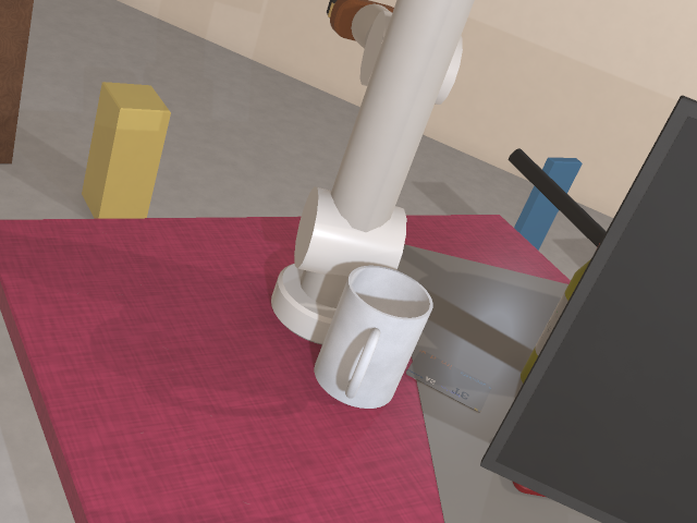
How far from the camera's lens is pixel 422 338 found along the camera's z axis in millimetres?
1003

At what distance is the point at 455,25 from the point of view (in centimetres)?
79.3

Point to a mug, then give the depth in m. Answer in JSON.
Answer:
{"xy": [371, 336], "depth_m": 0.806}

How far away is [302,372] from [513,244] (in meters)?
0.498

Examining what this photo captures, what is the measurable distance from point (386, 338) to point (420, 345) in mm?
172

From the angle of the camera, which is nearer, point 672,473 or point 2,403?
point 672,473

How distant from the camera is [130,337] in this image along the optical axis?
848mm

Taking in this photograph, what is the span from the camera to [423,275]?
3.681 ft

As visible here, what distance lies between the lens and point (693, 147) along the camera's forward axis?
577 mm

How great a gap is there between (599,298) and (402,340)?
236 mm

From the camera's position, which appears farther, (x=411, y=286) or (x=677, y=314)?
(x=411, y=286)

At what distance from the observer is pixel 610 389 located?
667 mm

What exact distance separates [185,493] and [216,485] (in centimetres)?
2.8

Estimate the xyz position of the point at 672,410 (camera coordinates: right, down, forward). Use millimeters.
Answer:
(236, 108, 660)

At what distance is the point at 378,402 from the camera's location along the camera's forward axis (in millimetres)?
873

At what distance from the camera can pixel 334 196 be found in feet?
2.917

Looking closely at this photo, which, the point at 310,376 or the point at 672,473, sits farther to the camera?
the point at 310,376

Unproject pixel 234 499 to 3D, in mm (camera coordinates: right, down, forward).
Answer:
(-92, 193, 723)
